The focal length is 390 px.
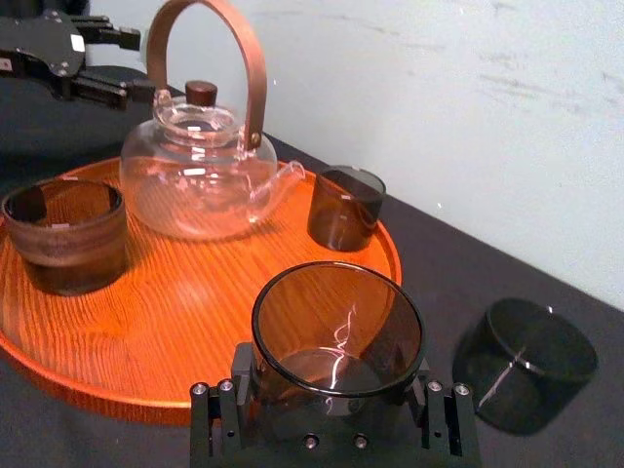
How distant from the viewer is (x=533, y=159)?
1.261 feet

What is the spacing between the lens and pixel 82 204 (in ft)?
0.95

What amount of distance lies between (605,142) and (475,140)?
0.12m

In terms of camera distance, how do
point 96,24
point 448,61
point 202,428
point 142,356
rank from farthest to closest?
point 448,61
point 96,24
point 142,356
point 202,428

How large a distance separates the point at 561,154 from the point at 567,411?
0.775 ft

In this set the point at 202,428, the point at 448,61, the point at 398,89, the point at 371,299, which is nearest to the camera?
the point at 202,428

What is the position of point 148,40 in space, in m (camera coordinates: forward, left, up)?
(0.324, 0.141, 0.170)

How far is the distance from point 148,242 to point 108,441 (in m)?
0.17

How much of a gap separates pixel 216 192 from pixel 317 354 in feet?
0.54

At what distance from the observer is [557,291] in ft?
1.24

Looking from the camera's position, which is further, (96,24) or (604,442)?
(96,24)

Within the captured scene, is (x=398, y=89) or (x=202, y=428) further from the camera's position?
(x=398, y=89)

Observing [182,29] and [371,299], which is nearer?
[371,299]

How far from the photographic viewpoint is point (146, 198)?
30.2 centimetres

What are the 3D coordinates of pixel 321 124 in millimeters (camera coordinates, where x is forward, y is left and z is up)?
(545, -10, 164)

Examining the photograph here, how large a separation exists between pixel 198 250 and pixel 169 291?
5.4cm

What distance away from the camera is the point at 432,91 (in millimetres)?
428

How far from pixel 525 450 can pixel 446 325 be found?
0.334 ft

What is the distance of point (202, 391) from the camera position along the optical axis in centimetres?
15.0

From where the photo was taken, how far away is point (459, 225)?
18.05 inches

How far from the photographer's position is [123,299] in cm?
26.9

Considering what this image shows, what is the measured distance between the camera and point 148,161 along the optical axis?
299 mm

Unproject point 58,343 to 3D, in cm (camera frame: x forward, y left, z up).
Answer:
(23.1, 15.6, -6.3)
